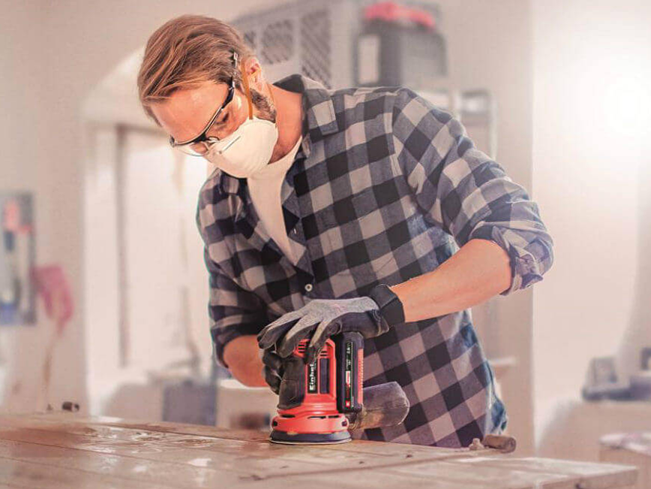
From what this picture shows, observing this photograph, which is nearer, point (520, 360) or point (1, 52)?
point (520, 360)

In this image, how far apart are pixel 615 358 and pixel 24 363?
3.06 m

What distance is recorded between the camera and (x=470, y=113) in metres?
3.28

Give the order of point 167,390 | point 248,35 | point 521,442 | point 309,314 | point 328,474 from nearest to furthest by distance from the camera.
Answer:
point 328,474 → point 309,314 → point 521,442 → point 248,35 → point 167,390

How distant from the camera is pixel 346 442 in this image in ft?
4.88

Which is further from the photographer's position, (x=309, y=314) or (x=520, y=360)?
(x=520, y=360)

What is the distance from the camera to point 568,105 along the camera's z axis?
333cm

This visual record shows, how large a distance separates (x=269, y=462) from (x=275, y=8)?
2.66 metres

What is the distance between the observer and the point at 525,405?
320cm

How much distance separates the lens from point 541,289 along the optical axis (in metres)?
3.29

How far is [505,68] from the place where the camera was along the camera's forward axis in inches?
128

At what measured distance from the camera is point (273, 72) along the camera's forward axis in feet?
11.8

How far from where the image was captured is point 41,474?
1261 millimetres

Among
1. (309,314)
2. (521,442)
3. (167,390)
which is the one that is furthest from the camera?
(167,390)

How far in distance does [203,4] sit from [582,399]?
237cm

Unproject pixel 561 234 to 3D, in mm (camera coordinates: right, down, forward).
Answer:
(817, -34, 3320)

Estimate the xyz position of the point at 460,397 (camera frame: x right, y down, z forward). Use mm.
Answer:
(249, 283, 1772)

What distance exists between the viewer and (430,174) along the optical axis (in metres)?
1.67

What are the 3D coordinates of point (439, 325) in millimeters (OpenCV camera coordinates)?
(210, 149, 1764)

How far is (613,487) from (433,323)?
0.61 metres

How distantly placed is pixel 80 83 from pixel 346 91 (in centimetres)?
341

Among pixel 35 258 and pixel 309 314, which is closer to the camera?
pixel 309 314

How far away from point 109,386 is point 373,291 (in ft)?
12.0
